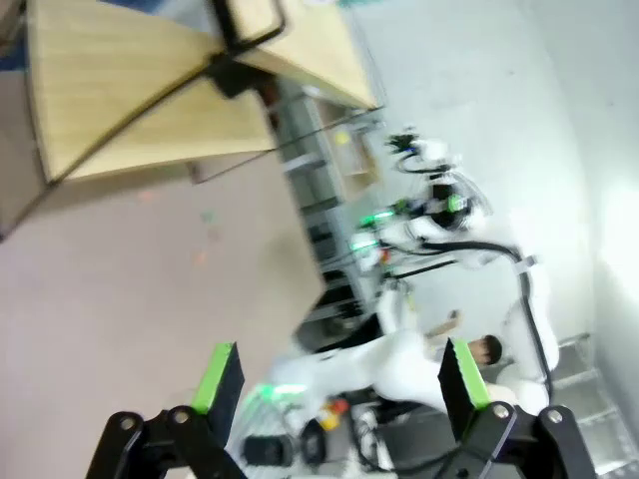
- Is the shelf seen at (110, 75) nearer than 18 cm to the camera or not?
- no
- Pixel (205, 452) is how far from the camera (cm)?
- Around 8 cm.
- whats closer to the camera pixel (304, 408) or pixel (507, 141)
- That's pixel (304, 408).
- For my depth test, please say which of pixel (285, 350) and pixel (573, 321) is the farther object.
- Pixel (573, 321) is farther.
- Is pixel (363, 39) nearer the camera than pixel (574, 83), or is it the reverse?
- Closer: pixel (574, 83)
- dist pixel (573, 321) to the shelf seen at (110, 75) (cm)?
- My estimate is 441 cm.
